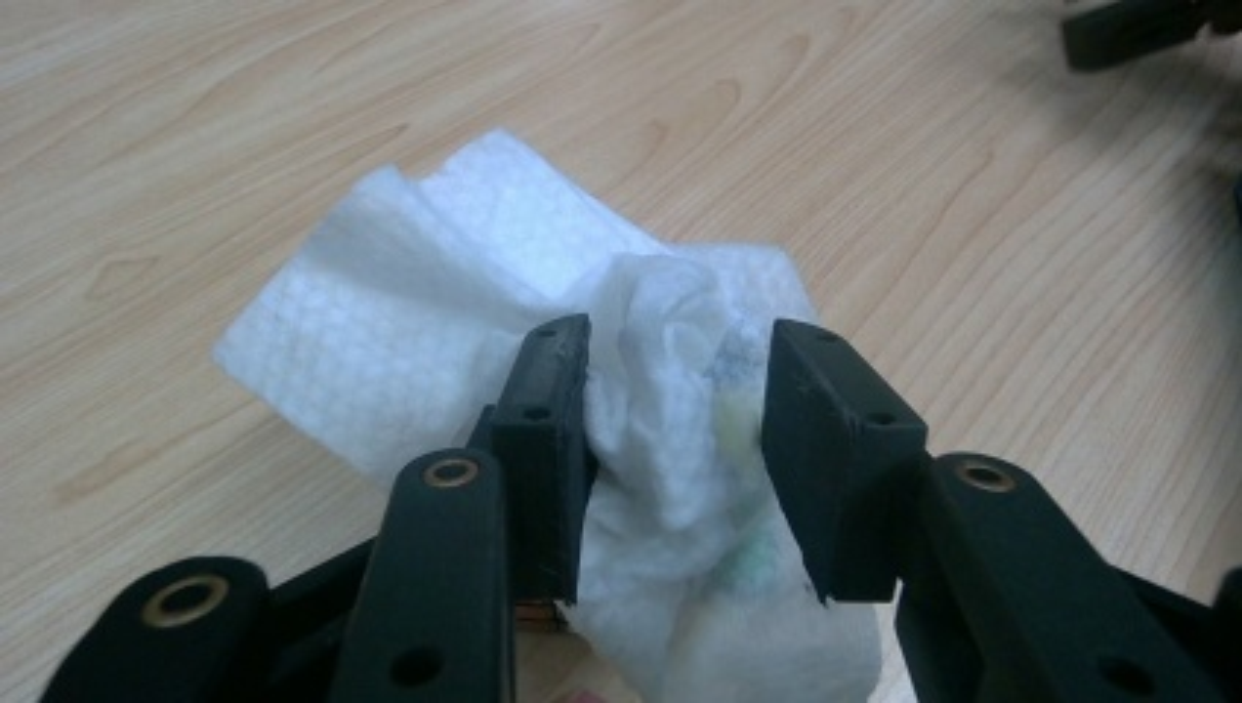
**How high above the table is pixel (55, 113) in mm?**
0

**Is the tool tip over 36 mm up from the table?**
Yes.

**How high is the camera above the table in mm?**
162

